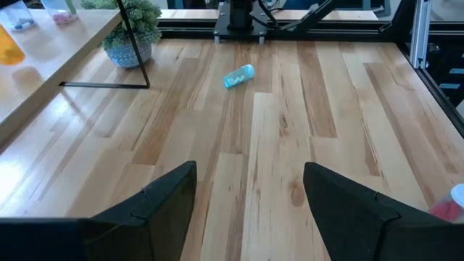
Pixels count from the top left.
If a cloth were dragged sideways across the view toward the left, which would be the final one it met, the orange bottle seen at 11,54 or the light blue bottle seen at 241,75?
the orange bottle
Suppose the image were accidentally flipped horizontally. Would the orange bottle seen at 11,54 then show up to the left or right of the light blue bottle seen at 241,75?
right
